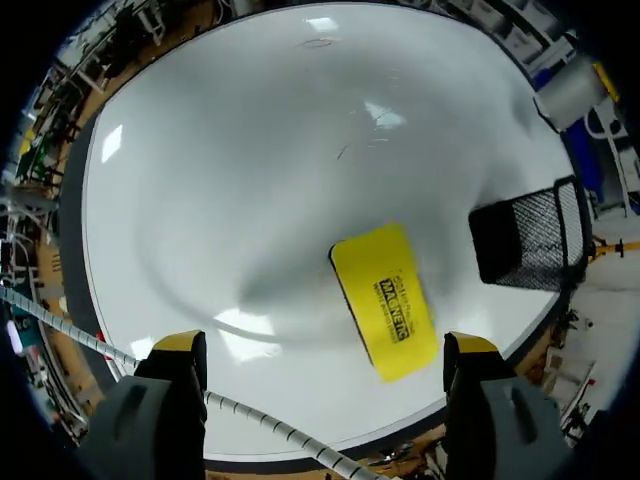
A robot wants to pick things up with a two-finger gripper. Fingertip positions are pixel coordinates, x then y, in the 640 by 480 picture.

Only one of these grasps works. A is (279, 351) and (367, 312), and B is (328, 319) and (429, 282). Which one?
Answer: B

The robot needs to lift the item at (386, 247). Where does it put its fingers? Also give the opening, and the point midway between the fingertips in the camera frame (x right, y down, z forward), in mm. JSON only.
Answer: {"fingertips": [[338, 324], [423, 284]], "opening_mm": 71, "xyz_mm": [43, 44, 146]}

